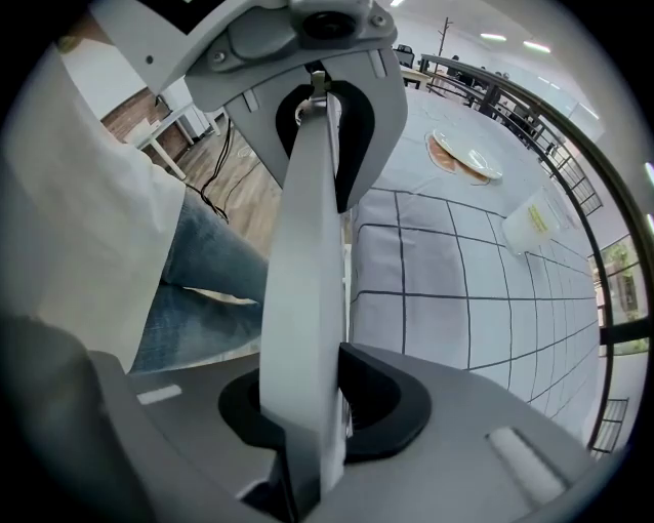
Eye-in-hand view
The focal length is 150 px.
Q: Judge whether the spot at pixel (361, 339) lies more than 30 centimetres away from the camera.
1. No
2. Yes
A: 1
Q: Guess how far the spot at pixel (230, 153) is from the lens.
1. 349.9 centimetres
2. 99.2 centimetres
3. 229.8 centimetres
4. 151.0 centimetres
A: 4
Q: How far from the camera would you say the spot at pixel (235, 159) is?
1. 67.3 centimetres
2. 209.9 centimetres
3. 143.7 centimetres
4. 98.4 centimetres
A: 3
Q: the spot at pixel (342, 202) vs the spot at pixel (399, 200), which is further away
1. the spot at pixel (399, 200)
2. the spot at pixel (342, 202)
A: 1
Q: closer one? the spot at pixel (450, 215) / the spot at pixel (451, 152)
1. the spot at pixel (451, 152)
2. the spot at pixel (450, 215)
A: 2
